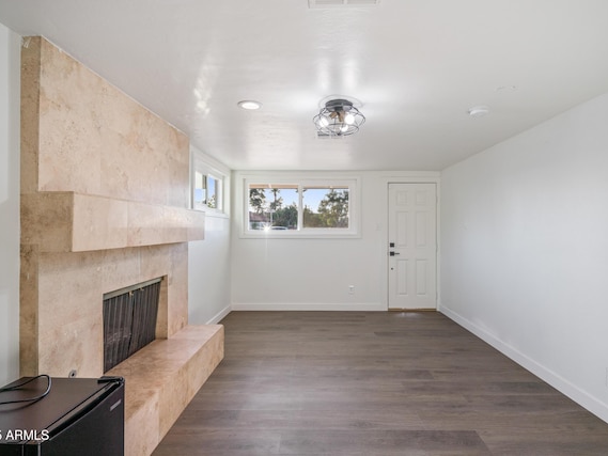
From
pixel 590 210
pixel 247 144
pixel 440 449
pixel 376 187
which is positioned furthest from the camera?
pixel 376 187

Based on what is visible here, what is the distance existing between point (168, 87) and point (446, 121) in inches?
86.3

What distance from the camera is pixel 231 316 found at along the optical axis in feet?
16.7

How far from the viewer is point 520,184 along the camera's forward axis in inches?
127

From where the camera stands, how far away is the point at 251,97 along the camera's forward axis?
2.35m

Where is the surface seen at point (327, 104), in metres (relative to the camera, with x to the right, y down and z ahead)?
(0.17, -0.89, 2.40)

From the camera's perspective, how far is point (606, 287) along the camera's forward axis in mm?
2240

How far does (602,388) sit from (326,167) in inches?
152

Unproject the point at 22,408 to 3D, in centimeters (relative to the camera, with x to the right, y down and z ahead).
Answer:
(-105, 67, 128)

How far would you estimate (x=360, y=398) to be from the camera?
2.60m

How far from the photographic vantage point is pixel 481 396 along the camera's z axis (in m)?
2.61

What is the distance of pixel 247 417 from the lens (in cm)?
236

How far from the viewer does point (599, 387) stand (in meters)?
2.30

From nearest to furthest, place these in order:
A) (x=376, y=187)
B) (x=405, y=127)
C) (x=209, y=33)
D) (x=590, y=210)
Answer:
(x=209, y=33), (x=590, y=210), (x=405, y=127), (x=376, y=187)

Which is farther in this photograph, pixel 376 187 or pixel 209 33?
pixel 376 187

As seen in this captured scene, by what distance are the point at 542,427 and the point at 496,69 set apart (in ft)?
7.64

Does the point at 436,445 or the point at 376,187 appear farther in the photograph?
the point at 376,187

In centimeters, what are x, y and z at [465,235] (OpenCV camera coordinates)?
(220, 10, 448)

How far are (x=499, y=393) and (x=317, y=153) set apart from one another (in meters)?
3.02

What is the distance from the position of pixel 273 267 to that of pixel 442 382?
3198mm

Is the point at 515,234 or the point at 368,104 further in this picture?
the point at 515,234

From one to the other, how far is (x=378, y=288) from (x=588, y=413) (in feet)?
10.5

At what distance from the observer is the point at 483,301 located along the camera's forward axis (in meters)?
3.96
